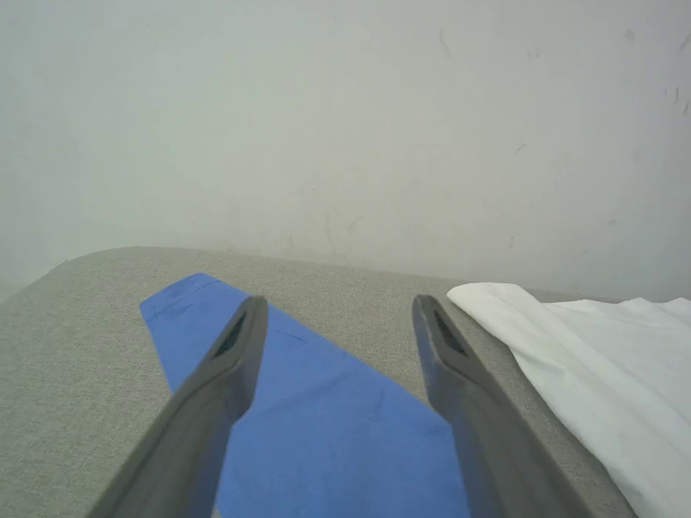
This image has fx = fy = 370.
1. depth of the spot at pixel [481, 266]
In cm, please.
55.0 centimetres
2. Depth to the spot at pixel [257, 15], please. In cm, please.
39.8 centimetres
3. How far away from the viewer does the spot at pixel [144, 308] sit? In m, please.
0.310 metres
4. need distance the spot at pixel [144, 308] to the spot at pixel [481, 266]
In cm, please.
44.5 centimetres
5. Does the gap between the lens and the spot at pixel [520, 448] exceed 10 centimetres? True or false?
false
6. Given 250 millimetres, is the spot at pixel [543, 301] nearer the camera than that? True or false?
false
